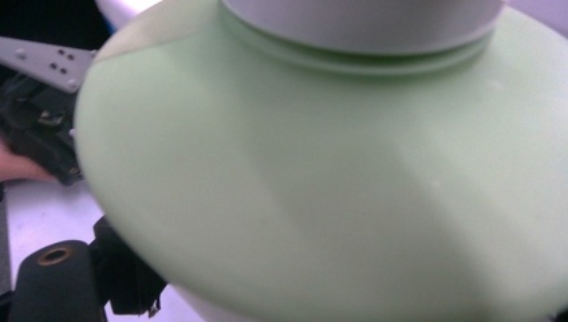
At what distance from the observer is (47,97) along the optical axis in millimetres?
251

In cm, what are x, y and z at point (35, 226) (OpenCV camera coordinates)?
(-24.4, 6.4, 28.4)

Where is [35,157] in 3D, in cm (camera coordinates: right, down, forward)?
(-22.7, -0.3, 26.4)

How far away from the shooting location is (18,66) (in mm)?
227

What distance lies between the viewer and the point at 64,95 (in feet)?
0.839

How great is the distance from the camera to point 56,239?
276 millimetres

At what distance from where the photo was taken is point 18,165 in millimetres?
267

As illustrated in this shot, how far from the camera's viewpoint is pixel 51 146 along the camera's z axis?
0.837 feet

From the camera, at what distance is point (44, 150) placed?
25.7 centimetres

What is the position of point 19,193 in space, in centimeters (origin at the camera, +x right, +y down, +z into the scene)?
(-28.1, 3.5, 30.8)

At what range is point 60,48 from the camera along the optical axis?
0.807 feet

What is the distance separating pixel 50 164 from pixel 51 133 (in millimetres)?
30

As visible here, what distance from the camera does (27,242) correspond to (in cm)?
27.3
